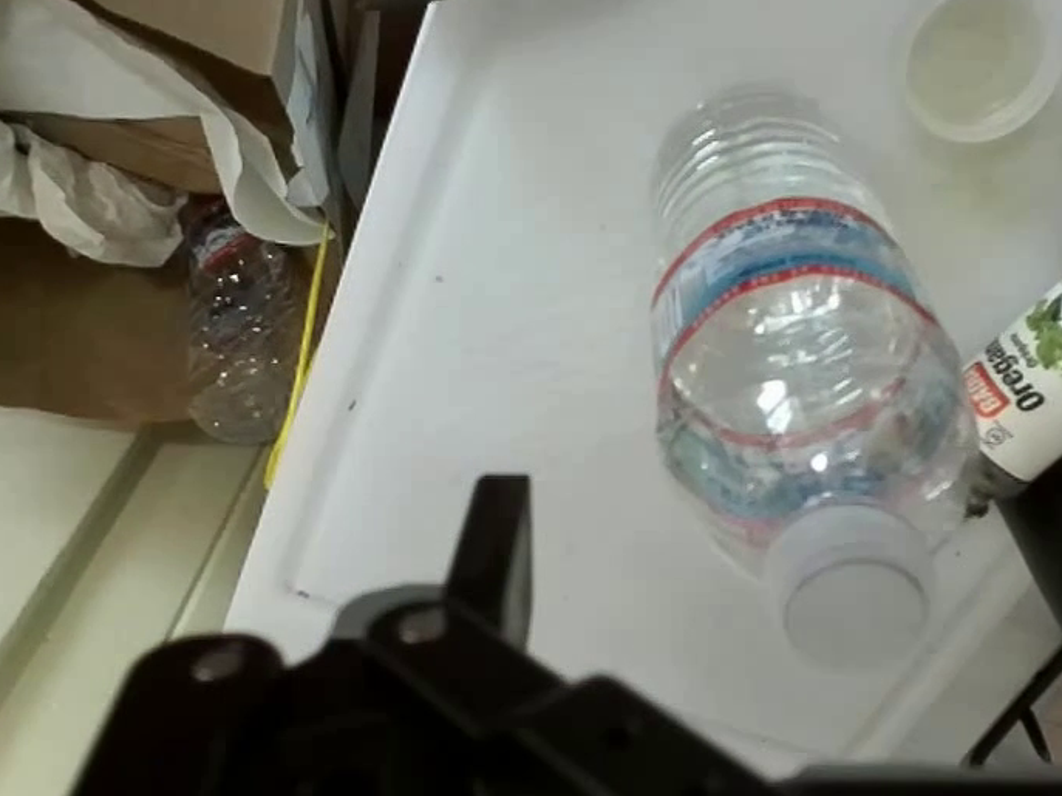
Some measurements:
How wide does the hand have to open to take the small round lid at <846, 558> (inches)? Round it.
1 inch

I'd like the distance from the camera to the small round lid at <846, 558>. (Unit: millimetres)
180 millimetres

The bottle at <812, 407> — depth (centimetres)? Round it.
21 centimetres

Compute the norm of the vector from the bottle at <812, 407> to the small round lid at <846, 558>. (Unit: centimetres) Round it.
4 centimetres

